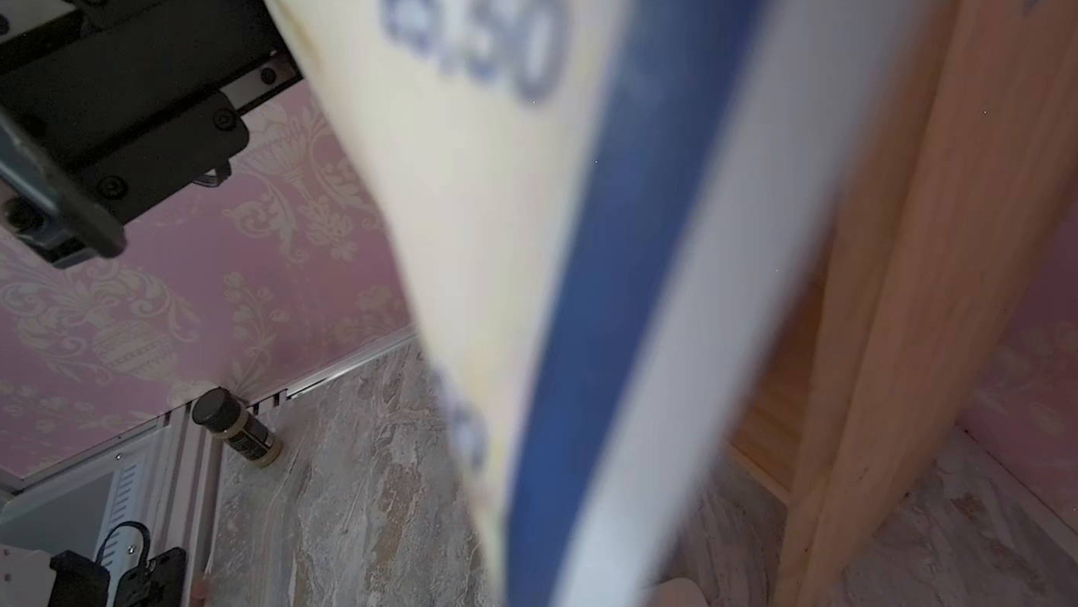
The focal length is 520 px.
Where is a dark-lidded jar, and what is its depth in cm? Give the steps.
Location: (235, 432)
Edge pixels: (197, 397), (277, 454)
Span in the image = √((277 - 197)² + (454 - 397)²) = 98 px
Physical span ≈ 10.9 cm
Depth = focal length × physical span / span in the image = 520 × 10.9 / 98 = 57.8 cm
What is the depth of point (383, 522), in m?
0.534
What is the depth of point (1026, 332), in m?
0.370
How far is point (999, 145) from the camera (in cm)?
14.2
